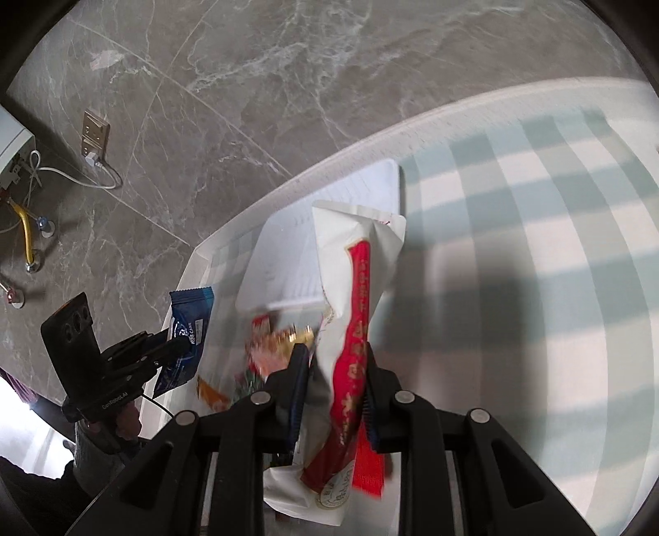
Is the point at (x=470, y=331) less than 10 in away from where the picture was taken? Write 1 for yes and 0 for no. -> 1
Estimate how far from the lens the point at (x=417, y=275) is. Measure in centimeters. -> 23.4 cm
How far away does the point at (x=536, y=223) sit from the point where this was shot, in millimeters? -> 165 mm
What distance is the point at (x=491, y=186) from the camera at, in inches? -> 8.3 in
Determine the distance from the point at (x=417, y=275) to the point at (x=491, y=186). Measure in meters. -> 0.128 m
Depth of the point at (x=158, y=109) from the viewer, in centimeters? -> 26.9 cm
